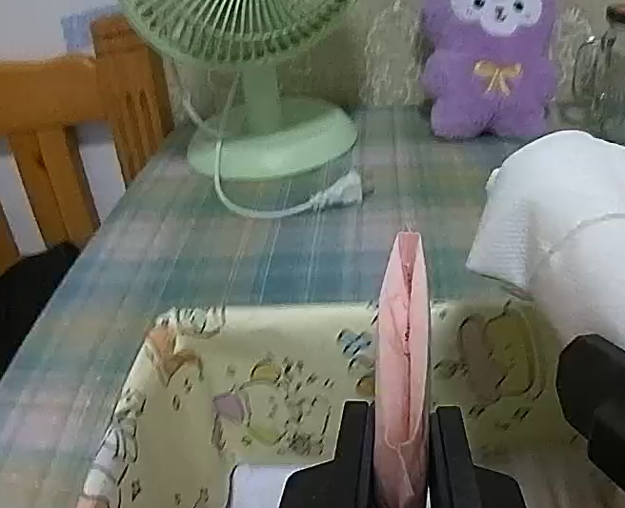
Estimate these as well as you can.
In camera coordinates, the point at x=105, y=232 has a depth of 18.8 inches.
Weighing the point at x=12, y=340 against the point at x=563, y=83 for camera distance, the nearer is the point at x=563, y=83.
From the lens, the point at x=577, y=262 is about 4.4 inches away.
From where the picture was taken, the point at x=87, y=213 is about 29.5 inches away.
